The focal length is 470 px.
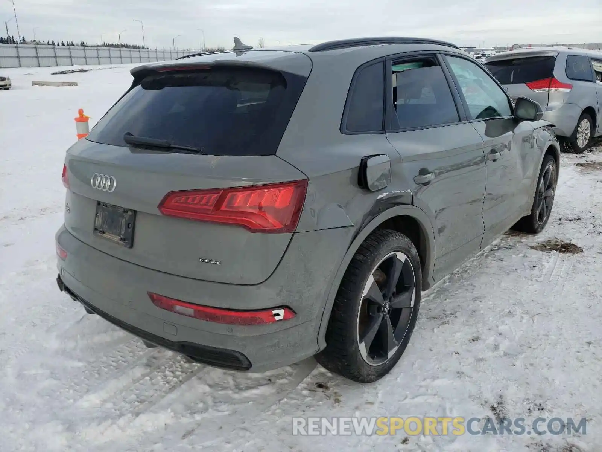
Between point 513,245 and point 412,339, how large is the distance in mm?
2114

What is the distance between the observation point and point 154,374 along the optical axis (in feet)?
8.77

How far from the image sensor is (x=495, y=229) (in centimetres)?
377

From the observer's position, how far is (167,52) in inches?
2566

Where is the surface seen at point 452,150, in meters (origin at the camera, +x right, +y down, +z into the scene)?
(0.96, -0.48, 3.00)

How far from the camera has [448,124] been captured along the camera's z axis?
122 inches

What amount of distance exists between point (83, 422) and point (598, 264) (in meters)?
4.10

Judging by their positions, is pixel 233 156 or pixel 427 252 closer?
pixel 233 156

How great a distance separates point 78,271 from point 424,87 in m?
2.32

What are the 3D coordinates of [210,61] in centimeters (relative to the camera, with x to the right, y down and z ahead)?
(-46, -84, 240)

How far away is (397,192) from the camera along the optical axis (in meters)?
2.52

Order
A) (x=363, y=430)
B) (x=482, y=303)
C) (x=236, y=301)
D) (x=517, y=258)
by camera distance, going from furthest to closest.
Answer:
(x=517, y=258), (x=482, y=303), (x=363, y=430), (x=236, y=301)

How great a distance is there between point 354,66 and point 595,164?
734cm

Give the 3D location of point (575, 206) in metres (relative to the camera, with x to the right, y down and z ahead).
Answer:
(3.36, -0.24, 5.77)

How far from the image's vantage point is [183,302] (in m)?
2.02

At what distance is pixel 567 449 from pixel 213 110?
2.29m

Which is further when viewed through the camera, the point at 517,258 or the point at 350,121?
the point at 517,258

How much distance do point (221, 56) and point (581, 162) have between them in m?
7.81

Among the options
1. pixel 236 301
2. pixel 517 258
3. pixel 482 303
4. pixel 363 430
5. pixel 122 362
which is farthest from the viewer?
pixel 517 258

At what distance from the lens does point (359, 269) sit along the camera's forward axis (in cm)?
232

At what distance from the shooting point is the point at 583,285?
371cm

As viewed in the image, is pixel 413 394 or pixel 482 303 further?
pixel 482 303

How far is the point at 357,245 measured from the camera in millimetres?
2285
